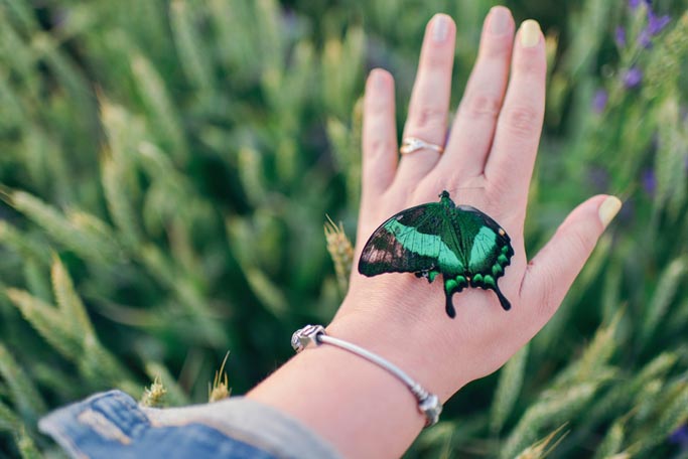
Measure how much further back the silver ring near (417, 146) is relative to the butterfly near (441, 247). (in cm) Just the number.
Answer: 7.4
Can you tell if pixel (181, 162) is closer to the camera than pixel (489, 338)? Reply YES or NO.
Answer: NO
Estimate depth: the bangle bracelet near (416, 390). (in cm) Just the number.
Answer: 29.0
Estimate depth: pixel (394, 308). (in cm) Just the number.
Answer: 31.5
What's the as-the-crow-flies distance from the bangle bracelet near (416, 390) to the silver ring near (417, 146)? (in cm) Just the number.
Answer: 13.5
How far do you reckon pixel (489, 338) is from the butterfly near (441, 247)? (in cm) Just the number.
Answer: 4.5
Work out how far pixel (468, 275) is from the camera's viewpoint. (in cm) Just the number.
Answer: 30.6
